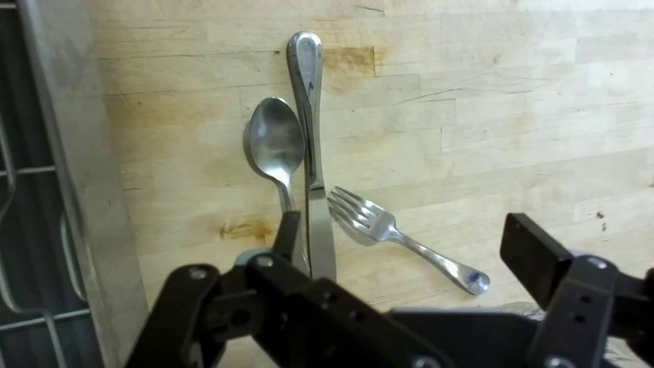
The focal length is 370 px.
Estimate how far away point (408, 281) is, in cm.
35.8
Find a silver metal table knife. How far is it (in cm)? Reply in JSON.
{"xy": [303, 50], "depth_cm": 28.0}
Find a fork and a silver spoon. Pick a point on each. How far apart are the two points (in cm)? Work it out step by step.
Fork: pixel (366, 217), depth ~ 32.7 cm
Silver spoon: pixel (276, 136), depth ~ 27.8 cm
Offset in the image plane ~ 9.7 cm
Depth offset = 32.7 - 27.8 = 4.9 cm
Distance = sqrt(offset in the image plane**2 + depth offset**2) = sqrt(9.7**2 + 4.9**2) = 10.9 cm
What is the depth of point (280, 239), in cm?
13.1
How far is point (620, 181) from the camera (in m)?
0.404
